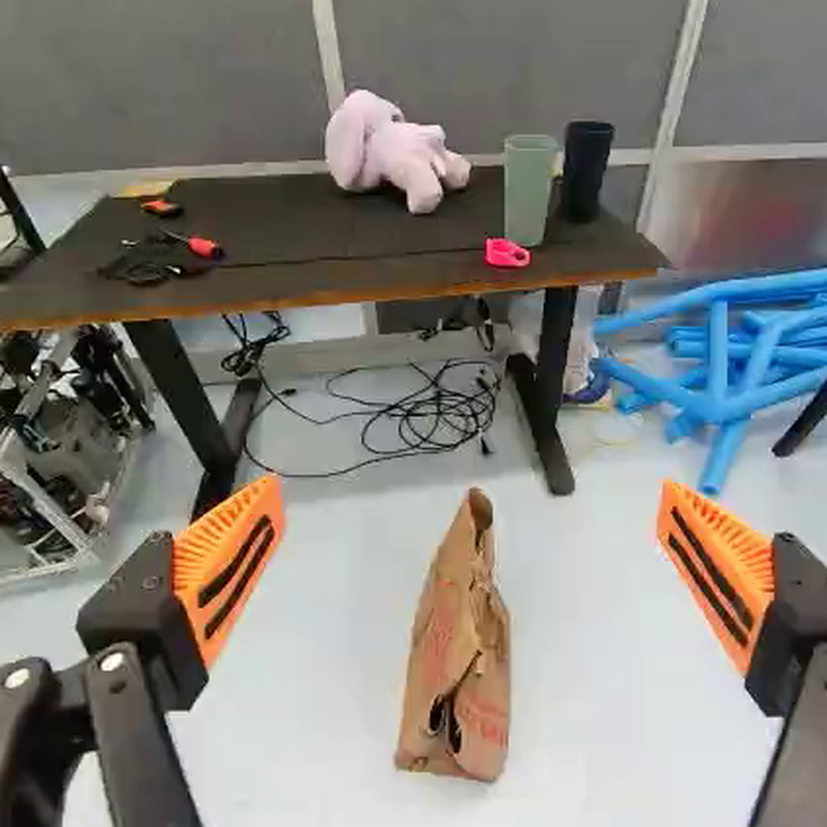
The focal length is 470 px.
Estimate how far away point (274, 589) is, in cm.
103.4
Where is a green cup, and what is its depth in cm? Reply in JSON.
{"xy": [528, 190], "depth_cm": 78.7}
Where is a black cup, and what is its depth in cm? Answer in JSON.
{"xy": [583, 171], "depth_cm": 88.6}
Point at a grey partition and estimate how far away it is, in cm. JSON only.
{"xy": [513, 20], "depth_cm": 105.5}
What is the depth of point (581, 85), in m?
1.164
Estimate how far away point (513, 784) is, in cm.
78.0
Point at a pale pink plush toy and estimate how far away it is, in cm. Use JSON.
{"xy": [393, 155], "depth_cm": 96.0}
